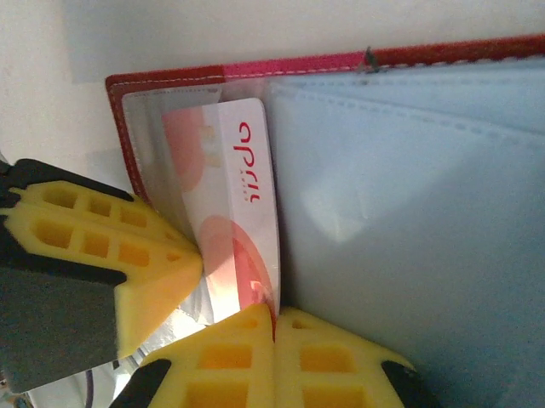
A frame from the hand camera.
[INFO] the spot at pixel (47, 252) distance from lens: 90 millimetres
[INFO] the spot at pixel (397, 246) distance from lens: 69 millimetres
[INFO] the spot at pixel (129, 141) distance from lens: 138 millimetres
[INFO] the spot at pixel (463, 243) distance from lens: 59 millimetres
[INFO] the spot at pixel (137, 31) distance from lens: 119 millimetres
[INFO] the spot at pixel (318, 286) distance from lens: 88 millimetres
